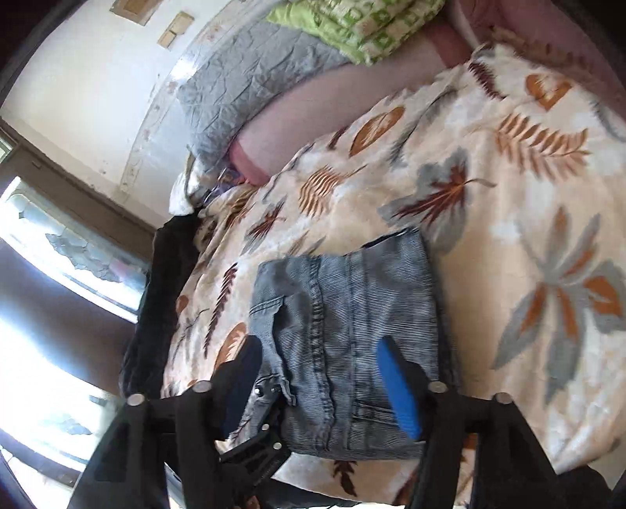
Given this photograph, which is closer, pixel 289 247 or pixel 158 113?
pixel 289 247

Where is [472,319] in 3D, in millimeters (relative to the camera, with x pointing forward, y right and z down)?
(165, 127, 35)

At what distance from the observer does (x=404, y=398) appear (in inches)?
2.87

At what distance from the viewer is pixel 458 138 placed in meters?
0.247

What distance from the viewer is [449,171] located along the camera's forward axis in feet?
0.802

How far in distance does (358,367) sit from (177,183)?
971 millimetres

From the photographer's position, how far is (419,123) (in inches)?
12.36

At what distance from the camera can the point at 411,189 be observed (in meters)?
0.276

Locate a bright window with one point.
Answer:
(51, 274)

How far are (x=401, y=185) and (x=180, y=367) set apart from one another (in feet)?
1.981

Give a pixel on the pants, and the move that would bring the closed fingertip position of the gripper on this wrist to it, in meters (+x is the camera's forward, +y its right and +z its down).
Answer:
(344, 313), offset (0.080, 0.023, -0.004)

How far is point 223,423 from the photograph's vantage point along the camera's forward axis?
0.212ft

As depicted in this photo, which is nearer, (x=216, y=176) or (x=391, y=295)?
(x=391, y=295)

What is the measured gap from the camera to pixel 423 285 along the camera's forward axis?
18.1 cm

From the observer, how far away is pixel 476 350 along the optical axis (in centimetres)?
15.1

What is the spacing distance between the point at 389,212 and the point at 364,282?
0.400 ft

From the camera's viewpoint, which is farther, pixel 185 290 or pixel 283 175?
pixel 185 290

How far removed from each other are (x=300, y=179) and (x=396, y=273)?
1.243 ft

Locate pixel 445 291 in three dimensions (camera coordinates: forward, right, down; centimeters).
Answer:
(19.3, 11.5, 1.3)
